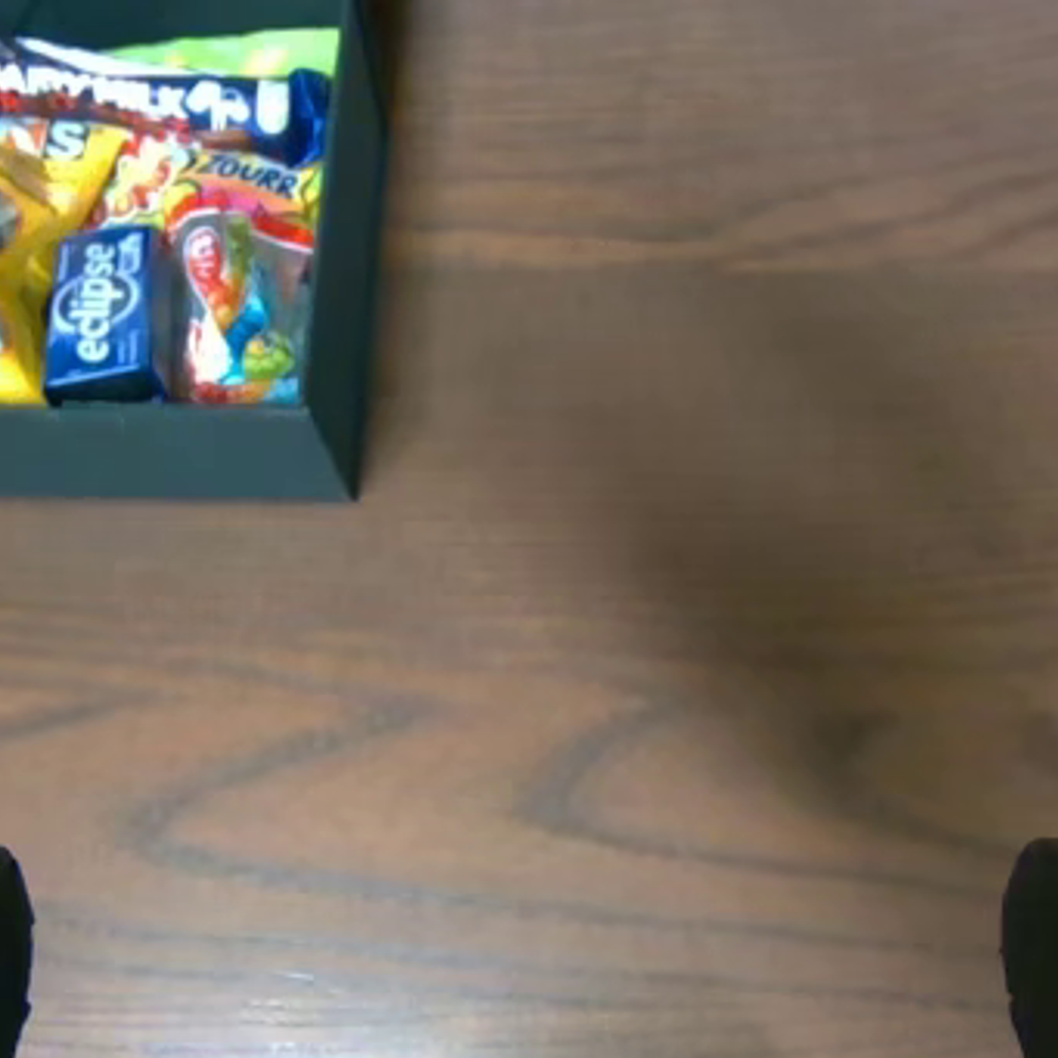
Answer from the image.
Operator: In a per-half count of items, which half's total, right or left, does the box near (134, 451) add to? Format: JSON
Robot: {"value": "left"}
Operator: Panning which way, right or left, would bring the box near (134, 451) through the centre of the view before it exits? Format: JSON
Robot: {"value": "left"}
